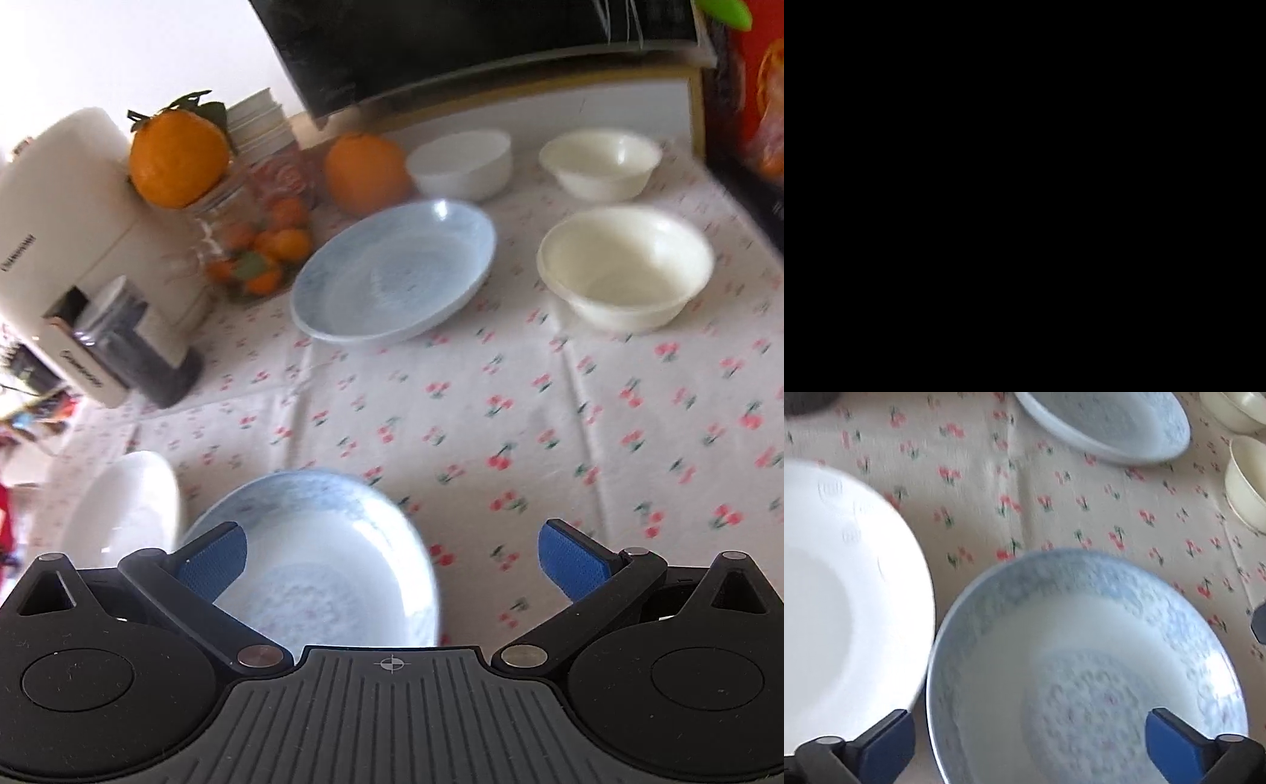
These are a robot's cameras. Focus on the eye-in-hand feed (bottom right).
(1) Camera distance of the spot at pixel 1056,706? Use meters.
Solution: 0.222 metres
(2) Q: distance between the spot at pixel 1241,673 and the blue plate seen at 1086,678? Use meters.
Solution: 0.124 metres
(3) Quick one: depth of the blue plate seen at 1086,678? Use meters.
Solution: 0.234 metres
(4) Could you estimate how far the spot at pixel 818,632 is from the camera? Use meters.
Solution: 0.202 metres
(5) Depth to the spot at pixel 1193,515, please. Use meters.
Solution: 0.350 metres
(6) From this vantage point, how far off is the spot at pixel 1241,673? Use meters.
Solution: 0.280 metres
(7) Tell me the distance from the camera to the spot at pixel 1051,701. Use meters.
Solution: 0.223 metres
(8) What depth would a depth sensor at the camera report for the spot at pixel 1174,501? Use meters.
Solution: 0.350 metres
